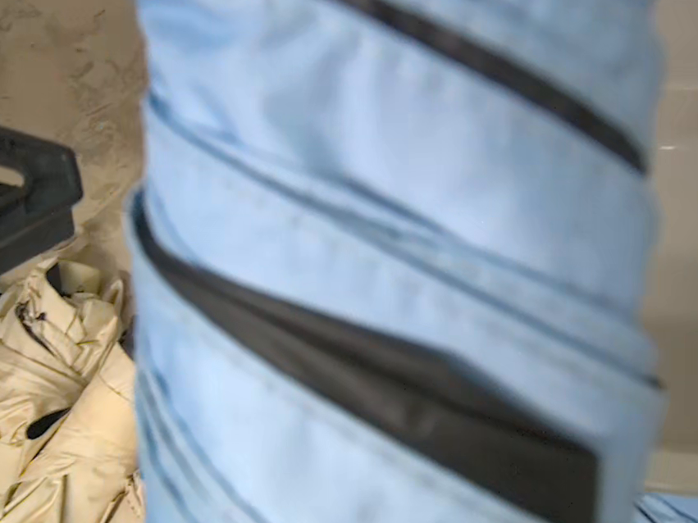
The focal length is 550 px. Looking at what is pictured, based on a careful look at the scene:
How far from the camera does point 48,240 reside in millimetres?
177

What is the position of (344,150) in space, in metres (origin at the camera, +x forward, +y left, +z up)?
(0.053, 0.000, 0.009)

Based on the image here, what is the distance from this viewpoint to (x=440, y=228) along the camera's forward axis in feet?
0.174

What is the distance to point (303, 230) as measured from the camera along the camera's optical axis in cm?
5.3

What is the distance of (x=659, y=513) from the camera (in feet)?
0.868

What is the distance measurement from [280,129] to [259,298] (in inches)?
0.60

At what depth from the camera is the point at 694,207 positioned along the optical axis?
1.106 ft

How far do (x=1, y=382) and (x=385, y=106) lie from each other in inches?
16.03

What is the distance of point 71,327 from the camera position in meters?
0.384

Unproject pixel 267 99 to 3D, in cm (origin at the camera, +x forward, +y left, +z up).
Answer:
(5.4, 0.8, 1.4)

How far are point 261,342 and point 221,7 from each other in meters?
0.029

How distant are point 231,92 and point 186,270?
0.017m

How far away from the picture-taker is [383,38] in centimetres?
5.2

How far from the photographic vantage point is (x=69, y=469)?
0.334 m

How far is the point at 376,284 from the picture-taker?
52 millimetres

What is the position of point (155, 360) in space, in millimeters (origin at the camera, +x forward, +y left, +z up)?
(60, 21, -10)

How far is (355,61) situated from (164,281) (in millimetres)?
28

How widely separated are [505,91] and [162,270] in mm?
38
